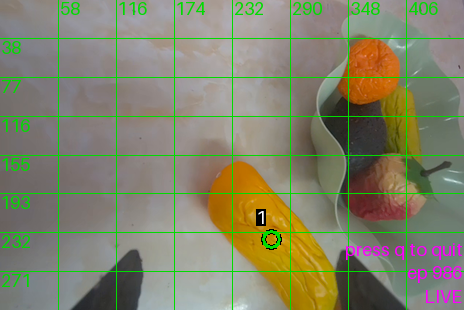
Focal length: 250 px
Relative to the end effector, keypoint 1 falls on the right.
